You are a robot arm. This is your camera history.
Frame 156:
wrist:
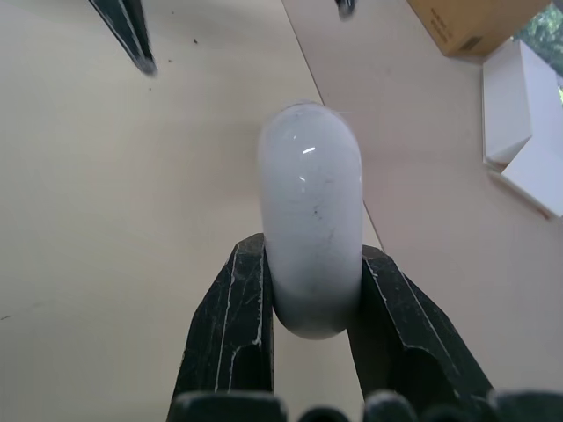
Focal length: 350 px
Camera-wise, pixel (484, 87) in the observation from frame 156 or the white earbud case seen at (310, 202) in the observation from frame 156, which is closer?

The white earbud case seen at (310, 202) in the observation from frame 156

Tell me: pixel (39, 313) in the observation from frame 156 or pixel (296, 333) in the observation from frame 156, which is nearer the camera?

Pixel (296, 333) in the observation from frame 156

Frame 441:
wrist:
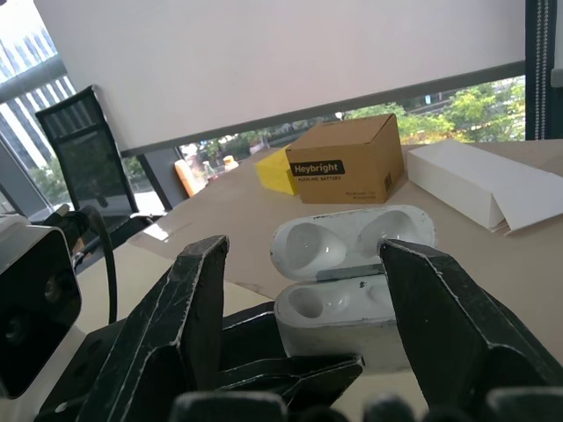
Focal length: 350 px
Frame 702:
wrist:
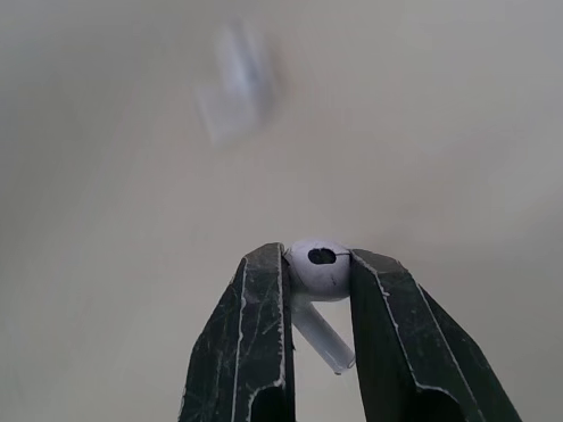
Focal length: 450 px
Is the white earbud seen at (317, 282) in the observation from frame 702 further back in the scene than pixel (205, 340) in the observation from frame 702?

Yes

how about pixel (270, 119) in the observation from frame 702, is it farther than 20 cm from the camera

No

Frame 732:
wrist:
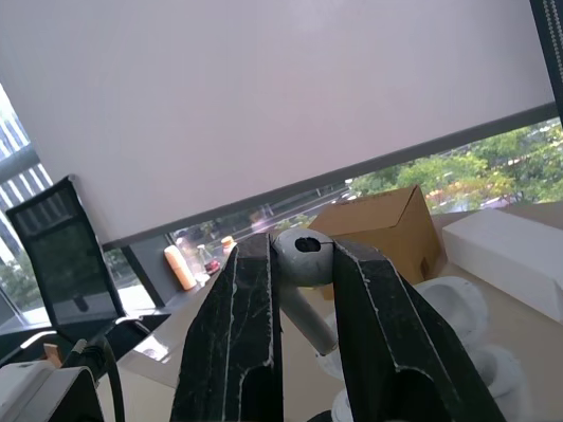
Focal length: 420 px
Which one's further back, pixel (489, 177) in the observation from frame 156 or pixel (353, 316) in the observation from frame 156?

Pixel (489, 177) in the observation from frame 156

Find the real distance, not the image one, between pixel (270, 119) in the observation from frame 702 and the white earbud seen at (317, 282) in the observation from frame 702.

7.4 cm

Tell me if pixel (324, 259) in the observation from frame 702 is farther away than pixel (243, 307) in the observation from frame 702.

Yes

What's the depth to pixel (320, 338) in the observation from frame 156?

7.8 cm

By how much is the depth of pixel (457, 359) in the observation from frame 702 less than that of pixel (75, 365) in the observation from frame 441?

4.9 cm

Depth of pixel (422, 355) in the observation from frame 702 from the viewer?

6.3 cm

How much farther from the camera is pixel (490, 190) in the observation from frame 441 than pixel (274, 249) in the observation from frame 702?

22.3 cm

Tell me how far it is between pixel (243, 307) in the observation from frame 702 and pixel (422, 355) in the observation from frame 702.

2.8 cm

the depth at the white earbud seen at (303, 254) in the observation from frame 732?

9.5 cm

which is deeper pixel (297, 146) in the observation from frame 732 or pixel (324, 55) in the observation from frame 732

Pixel (297, 146) in the observation from frame 732

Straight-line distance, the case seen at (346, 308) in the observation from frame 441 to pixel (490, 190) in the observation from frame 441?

27.5 cm

